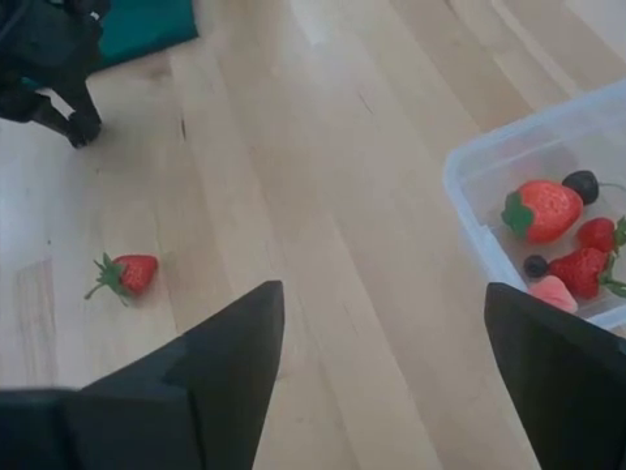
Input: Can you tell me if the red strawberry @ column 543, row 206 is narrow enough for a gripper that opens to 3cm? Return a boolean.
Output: False
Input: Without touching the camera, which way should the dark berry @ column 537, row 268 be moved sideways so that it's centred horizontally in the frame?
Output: Left
